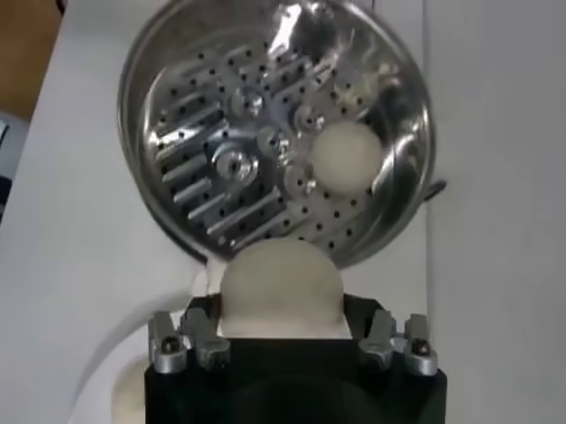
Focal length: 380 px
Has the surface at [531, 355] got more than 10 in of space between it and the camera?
yes

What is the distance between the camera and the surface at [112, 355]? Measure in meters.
approximately 0.433 m

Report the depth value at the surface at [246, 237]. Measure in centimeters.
approximately 38.2 cm

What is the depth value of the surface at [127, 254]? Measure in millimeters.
approximately 491 mm

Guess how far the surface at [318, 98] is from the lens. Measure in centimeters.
approximately 43.4 cm

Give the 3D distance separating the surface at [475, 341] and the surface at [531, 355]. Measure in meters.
approximately 0.097 m

